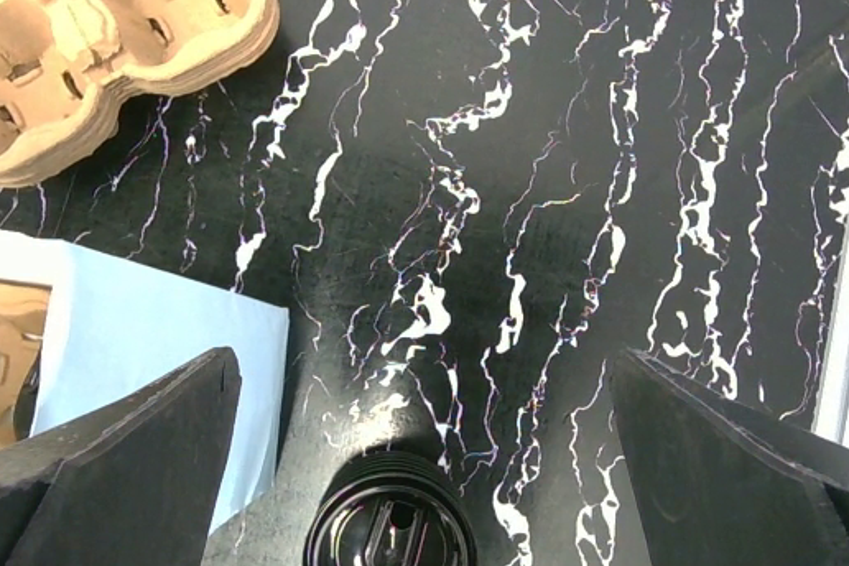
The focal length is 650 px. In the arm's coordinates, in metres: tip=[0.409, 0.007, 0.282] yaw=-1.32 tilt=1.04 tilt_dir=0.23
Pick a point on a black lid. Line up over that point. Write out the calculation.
Black lid: at (389, 553)
Where the gripper would land: (417, 379)
Gap right in the image: about -0.016 m
Gap up in the image: about -0.092 m
Image right, in the arm's axes = (cos(yaw), sin(yaw)) = (cos(-1.32), sin(-1.32)) = (0.248, -0.969)
Image up, in the arm's axes = (-sin(yaw), cos(yaw)) = (0.969, 0.248)
Move = gap right * image right + gap up * image up = -0.016 * (0.248, -0.969) + (-0.092) * (0.969, 0.248) = (-0.093, -0.007) m
Goal = tip + move = (0.409, 0.007) + (-0.093, -0.007) = (0.316, 0.000) m
Distance to move = sqrt((-0.093)^2 + (-0.007)^2) = 0.093 m
Lined up already (within 0.02 m)? 0.093 >= 0.02, so no
